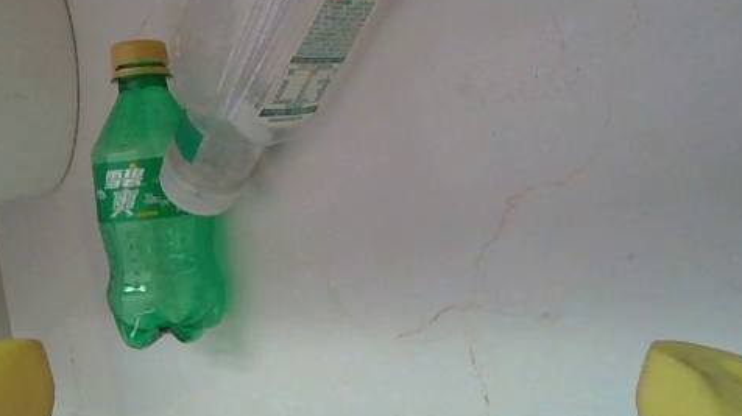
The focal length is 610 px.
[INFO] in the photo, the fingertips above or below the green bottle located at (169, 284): below
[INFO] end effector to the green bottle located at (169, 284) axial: 0.184 metres
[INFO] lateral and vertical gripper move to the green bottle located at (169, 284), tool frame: left: 0.090 metres / down: 0.132 metres
